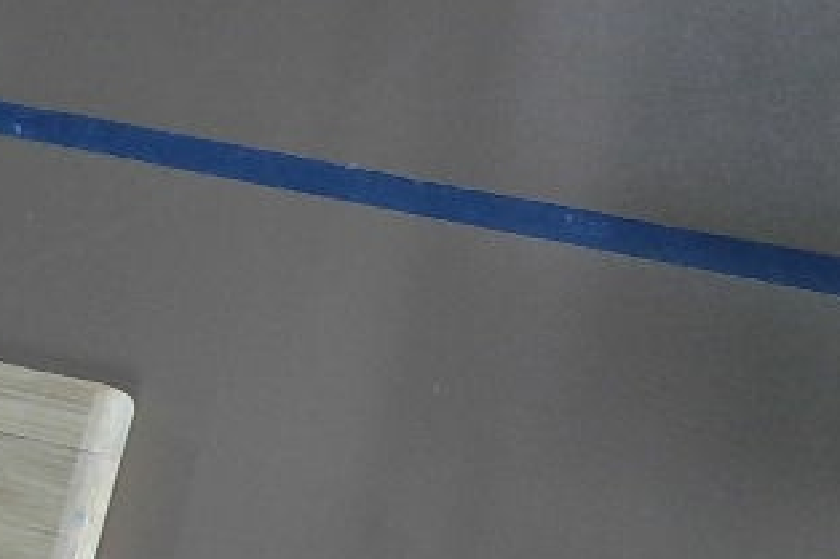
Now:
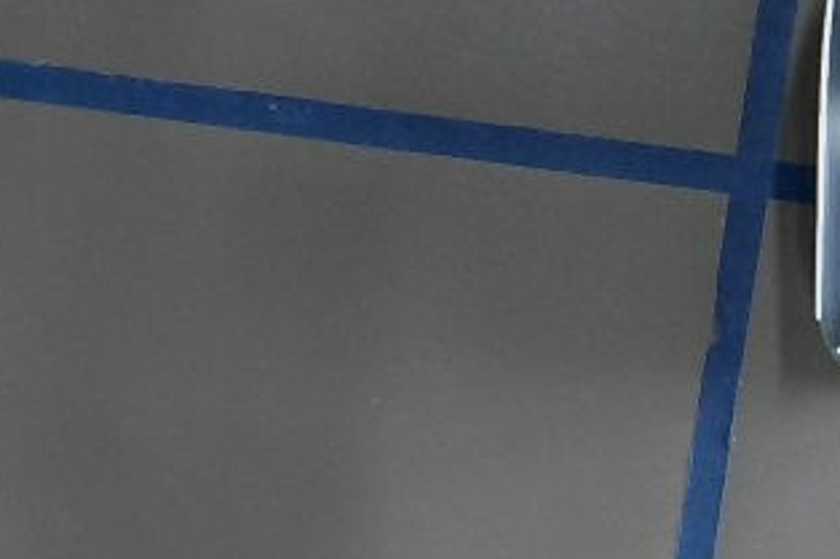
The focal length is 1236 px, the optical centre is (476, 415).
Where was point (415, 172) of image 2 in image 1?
[705, 289]
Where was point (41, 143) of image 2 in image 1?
[347, 238]
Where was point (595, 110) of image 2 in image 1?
out of view
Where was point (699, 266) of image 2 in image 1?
out of view
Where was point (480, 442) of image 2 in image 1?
out of view
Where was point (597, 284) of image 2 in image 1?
out of view
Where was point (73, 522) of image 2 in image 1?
out of view
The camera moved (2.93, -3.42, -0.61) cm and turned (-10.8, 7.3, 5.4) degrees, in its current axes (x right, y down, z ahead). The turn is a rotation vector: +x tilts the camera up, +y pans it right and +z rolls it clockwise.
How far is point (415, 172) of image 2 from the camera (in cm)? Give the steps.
Same point in image 1: (705, 289)
Lens distortion: small
Corrected for the turn = (705, 289) rotated by (10.8, -7.3, -5.4) degrees = (526, 35)
Shift in y = 35 − 172 = -137 px
Pixels from centre = 35 − 415 = -380 px
Depth = (focal length × move down − pixels from centre × move ahead) ÷ shift = (1236 × (-3.42) − (-380) × (-0.61)) ÷ (-137) = (-4227.12 − 231.8) ÷ (-137) = -4458.92 ÷ (-137) = 32.5 cm
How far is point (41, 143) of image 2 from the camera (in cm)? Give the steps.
Same point in image 1: (347, 238)
Lens distortion: small
Corrected for the turn = (347, 238) rotated by (10.8, -7.3, -5.4) degrees = (146, 5)
Shift in y = 5 − 143 = -138 px
Pixels from centre = 5 − 415 = -410 px
Depth = (focal length × move down − pixels from centre × move ahead) ÷ shift = (1236 × (-3.42) − (-410) × (-0.61)) ÷ (-138) = (-4227.12 − 250.1) ÷ (-138) = -4477.22 ÷ (-138) = 32.4 cm
